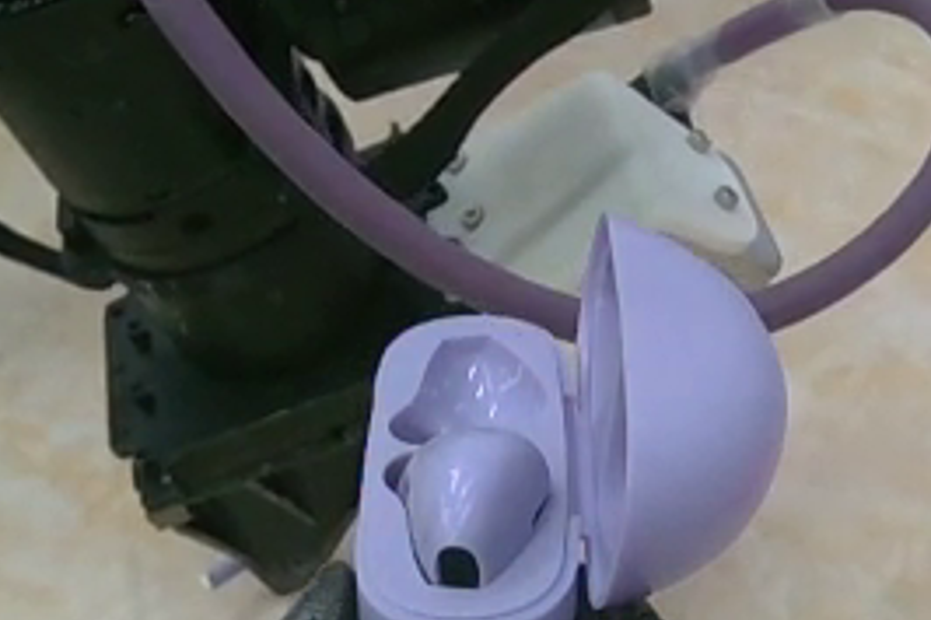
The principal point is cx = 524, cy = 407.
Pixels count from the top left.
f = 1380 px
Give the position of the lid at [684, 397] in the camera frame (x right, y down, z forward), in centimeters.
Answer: [1.3, -0.1, 11.6]
